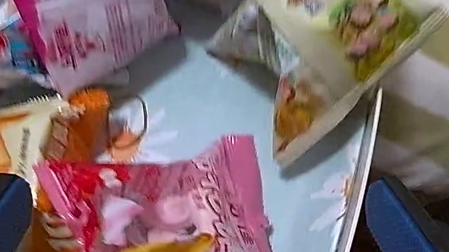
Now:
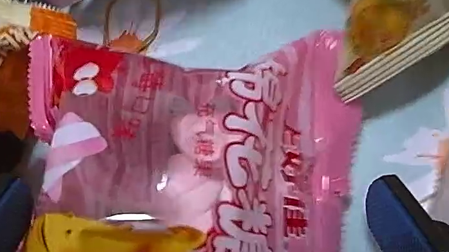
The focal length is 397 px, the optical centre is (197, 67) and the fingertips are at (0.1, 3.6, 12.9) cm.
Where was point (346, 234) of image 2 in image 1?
[273, 248]
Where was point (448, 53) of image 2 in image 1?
[347, 123]
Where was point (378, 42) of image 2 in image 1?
[295, 129]
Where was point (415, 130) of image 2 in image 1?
[330, 175]
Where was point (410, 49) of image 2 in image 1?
[316, 130]
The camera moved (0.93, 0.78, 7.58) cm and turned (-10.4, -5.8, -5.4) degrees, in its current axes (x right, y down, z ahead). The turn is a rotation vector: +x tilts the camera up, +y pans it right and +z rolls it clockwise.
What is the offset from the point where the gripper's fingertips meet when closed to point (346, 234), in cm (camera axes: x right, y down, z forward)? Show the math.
Match in image 1: (273, 248)
Lens distortion: too large to triangulate
Estimated depth: about 11.3 cm
Right of the camera: about 4.8 cm
Down from the camera: about 5.4 cm
From the fingertips = (right, down, depth) - fingertips = (4.8, 5.4, 11.3) - (0.1, 3.6, 12.9) = (4.7, 1.8, -1.6) cm
If I closed now, would that point be between the fingertips? maybe
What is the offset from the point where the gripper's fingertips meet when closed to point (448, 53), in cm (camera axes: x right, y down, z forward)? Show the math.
Match in image 1: (347, 123)
Lens distortion: too large to triangulate
Estimated depth: about 12.8 cm
Right of the camera: about 9.5 cm
Down from the camera: about -0.5 cm
From the fingertips = (right, down, depth) - fingertips = (9.5, -0.5, 12.8) - (0.1, 3.6, 12.9) = (9.4, -4.1, -0.1) cm
If I closed now, would that point be between the fingertips? no
